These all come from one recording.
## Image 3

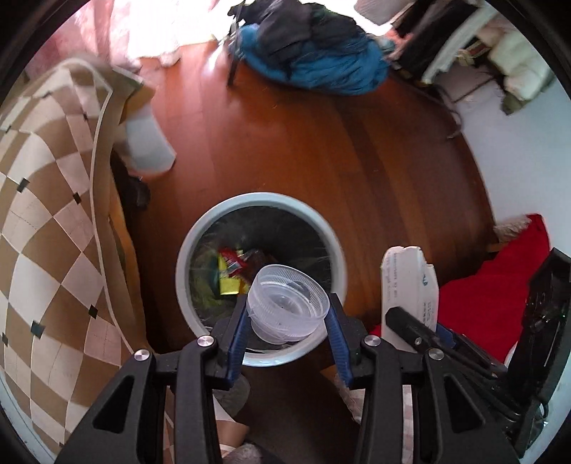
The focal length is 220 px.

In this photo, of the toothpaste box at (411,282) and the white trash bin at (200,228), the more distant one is the white trash bin.
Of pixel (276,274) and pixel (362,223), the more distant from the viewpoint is pixel (362,223).
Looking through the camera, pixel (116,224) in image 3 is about 0.254 metres away.
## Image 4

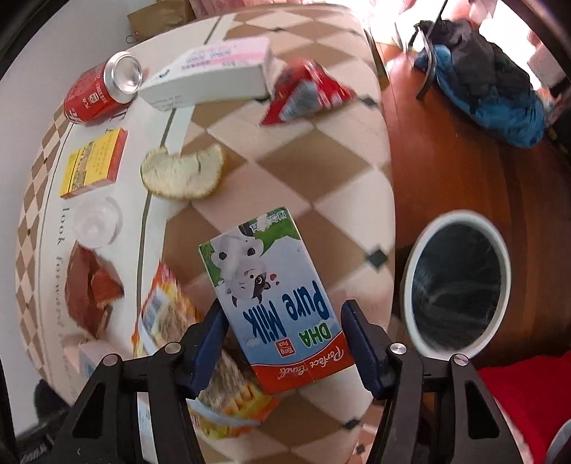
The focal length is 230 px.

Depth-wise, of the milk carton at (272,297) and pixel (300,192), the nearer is the milk carton at (272,297).
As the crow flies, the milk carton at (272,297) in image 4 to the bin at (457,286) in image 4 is 0.513 metres.
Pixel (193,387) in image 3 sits 0.053 metres from the camera.
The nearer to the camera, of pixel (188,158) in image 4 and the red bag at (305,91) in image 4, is the red bag at (305,91) in image 4.
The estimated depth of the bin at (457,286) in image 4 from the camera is 0.401 metres.
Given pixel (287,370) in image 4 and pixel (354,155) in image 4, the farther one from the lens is pixel (354,155) in image 4.
